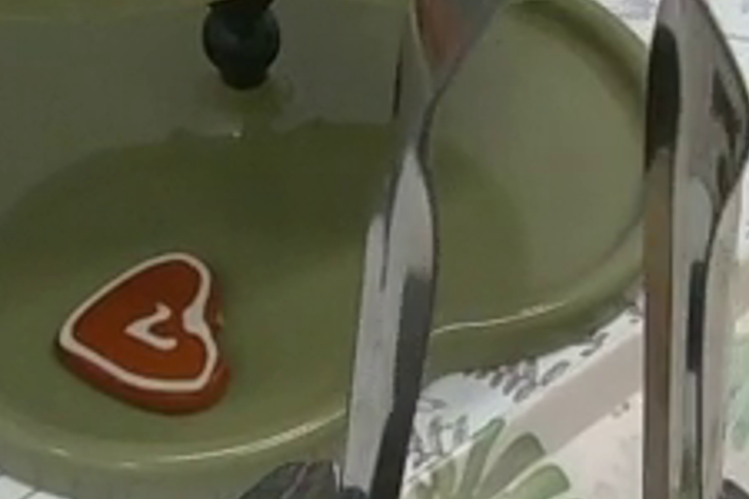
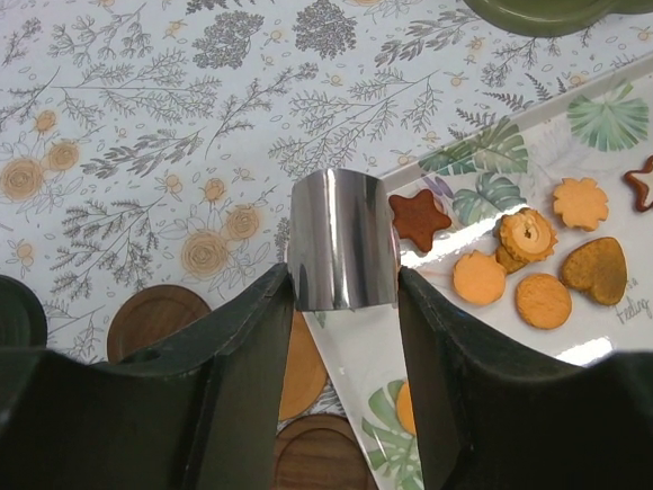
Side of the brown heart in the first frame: left.
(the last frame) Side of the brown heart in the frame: right.
